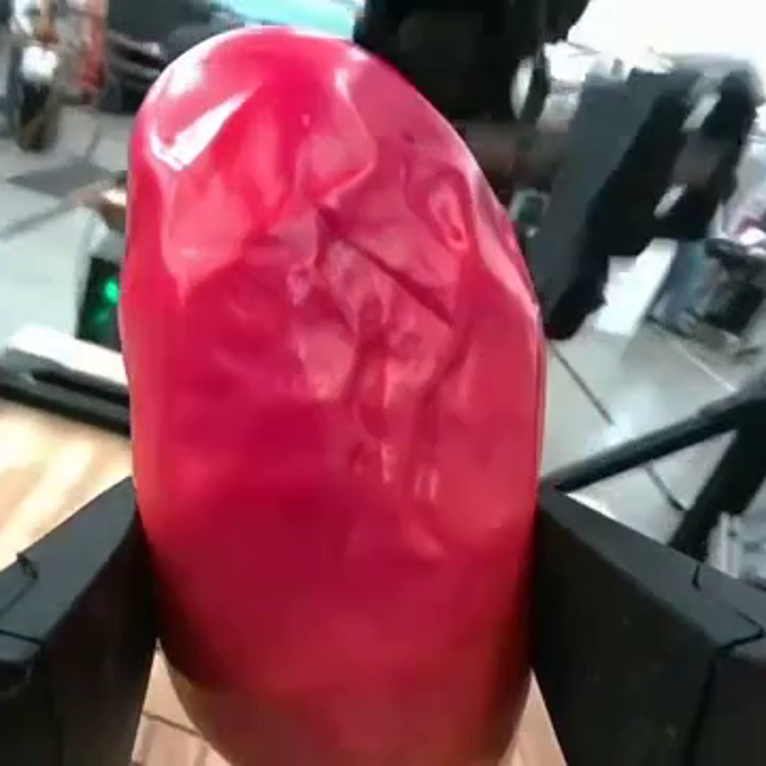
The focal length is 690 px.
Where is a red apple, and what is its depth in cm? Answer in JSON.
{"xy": [330, 384], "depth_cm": 7.7}
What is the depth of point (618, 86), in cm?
24.3
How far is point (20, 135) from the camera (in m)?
5.245
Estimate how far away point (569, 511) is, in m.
0.090
